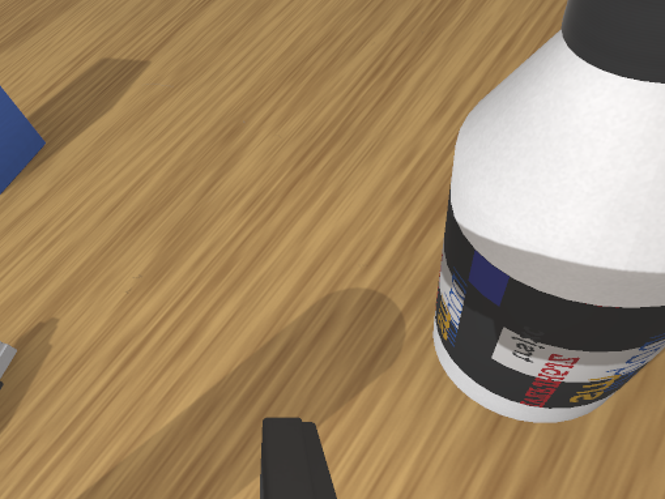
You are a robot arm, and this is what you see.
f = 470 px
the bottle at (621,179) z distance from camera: 8 centimeters
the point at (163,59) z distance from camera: 32 centimeters
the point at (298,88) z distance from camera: 28 centimeters
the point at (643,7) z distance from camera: 7 centimeters
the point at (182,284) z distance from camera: 21 centimeters
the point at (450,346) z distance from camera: 16 centimeters
